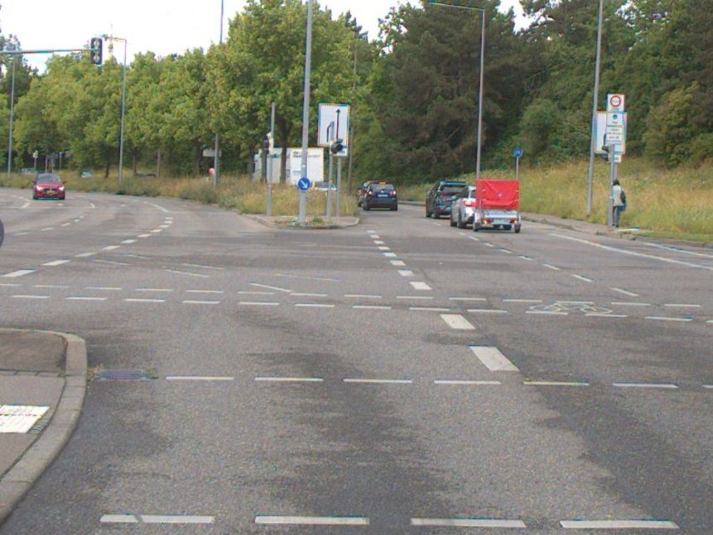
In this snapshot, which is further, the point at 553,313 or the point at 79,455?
the point at 553,313

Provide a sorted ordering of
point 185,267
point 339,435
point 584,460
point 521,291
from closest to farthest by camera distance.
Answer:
point 584,460
point 339,435
point 521,291
point 185,267

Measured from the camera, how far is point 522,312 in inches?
618

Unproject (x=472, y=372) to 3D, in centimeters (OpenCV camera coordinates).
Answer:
(92, 79, 1068)

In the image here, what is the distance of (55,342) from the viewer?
11.1 meters

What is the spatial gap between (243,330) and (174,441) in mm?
5473

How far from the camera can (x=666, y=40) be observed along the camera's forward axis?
76.6 m

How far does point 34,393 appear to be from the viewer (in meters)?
9.07

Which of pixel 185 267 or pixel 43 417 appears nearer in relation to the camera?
pixel 43 417

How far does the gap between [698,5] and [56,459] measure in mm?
68914

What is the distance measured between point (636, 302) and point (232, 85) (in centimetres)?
4570

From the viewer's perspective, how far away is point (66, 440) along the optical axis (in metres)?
7.66

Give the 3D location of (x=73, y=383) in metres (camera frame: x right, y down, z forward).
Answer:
(-2.03, 0.78, 9.68)

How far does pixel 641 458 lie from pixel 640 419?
1252mm

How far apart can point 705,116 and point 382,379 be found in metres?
63.2

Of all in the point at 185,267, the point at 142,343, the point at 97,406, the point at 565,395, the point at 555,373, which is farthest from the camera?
the point at 185,267

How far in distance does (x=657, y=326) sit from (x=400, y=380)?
499 cm

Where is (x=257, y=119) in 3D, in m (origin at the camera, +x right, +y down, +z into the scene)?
(-4.61, -6.51, 61.48)

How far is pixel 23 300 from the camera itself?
16.3m

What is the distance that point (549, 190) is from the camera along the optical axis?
67.1 metres

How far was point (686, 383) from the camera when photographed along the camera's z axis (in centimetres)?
1017

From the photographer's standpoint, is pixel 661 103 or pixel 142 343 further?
pixel 661 103

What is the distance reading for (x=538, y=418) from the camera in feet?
28.5
